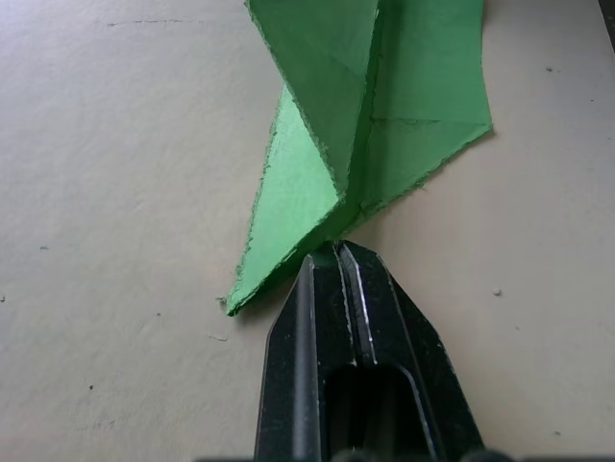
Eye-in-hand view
Is the spot at column 144, row 321 set back farther from the camera than the spot at column 542, row 80? Return a boolean.
false
The spot at column 76, row 193 to the spot at column 144, row 321, how far? In mm, please.
approx. 49 millimeters
i need the depth for the spot at column 76, row 193
In mm, please.
approx. 112 millimeters
i need the depth for the spot at column 73, row 338
In mm, please.
approx. 89 millimeters
How much distance separates the camera from the spot at column 250, row 175? In mm, please.
approx. 114 millimeters
